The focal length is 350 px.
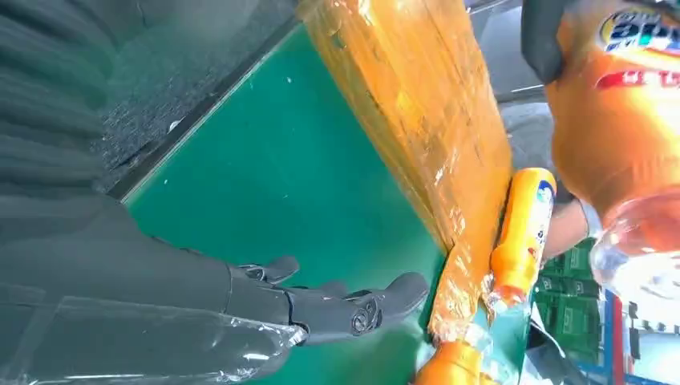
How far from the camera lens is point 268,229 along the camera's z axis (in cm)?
24.5

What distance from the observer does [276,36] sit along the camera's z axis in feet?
0.837

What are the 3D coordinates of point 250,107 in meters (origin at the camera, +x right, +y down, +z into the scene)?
(-0.061, -0.059, 0.235)

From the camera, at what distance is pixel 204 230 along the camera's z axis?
210mm

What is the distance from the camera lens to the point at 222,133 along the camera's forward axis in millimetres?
219

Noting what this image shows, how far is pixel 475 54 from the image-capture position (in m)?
0.522

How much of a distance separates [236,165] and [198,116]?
3.8cm

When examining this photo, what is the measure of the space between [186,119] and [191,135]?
0.011m

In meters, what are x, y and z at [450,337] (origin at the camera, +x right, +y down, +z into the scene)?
(0.141, 0.184, 0.445)

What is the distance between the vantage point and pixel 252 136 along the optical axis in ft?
0.774

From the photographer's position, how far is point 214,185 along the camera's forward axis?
8.45 inches

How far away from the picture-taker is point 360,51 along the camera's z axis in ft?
1.034

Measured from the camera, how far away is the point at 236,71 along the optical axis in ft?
0.768

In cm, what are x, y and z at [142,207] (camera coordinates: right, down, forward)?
(-10.6, 0.6, 18.3)
